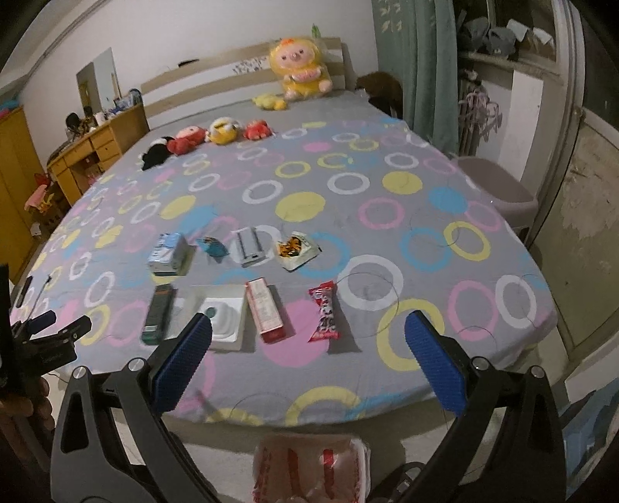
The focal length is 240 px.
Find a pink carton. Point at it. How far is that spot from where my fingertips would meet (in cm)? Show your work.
Where the fingertips would meet: at (311, 314), depth ≈ 12.9 cm
Pink carton: at (266, 312), depth ≈ 31.4 cm
Ahead = object depth − fingertip depth = 31.4 − 12.9 = 18.5 cm
Right of the fingertips ≈ -6.0 cm
Down from the fingertips ≈ 5.0 cm
Straight-line distance = √(ahead² + right² + down²) = √(18.5² + (-6.0)² + 5.0²) = 20.1 cm
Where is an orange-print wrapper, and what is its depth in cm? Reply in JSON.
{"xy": [294, 250], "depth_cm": 41.8}
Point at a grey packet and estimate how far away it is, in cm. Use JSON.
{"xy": [250, 246], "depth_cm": 43.1}
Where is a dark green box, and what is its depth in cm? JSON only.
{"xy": [158, 314], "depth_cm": 32.4}
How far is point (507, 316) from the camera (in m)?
0.273
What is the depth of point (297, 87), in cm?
133.8
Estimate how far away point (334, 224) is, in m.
0.467
